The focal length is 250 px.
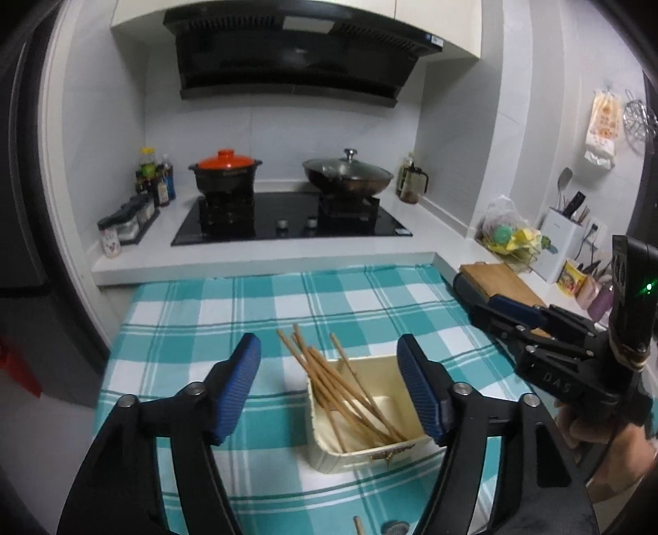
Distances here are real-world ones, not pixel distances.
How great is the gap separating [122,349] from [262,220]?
1.812ft

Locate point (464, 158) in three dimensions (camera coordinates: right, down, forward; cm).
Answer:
(53.1, -43.8, 80.2)

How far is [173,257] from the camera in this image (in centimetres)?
57.1

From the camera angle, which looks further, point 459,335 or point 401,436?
point 459,335

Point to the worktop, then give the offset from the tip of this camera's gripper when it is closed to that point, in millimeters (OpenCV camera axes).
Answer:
(197,329), offset (-265, 82, 335)

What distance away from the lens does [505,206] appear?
2.470 feet

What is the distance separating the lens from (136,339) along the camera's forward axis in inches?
16.09

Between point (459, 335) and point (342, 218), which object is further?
point (342, 218)

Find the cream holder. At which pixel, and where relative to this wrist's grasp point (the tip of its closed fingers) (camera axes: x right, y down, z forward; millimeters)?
[405,446], offset (87, 157, 93)

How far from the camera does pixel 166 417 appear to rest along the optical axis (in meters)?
0.064

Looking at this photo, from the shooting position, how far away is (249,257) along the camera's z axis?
0.606 meters

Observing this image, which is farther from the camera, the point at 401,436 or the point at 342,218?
the point at 342,218

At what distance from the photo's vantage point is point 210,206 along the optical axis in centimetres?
74.0

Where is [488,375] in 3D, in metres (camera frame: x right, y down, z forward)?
(0.342, 0.218, 0.425)

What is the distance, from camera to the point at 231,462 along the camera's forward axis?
10.57 inches

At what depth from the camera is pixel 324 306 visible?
0.568 m

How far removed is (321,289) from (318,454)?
41.6 centimetres

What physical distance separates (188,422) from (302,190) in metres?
1.087

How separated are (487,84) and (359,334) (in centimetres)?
95.0
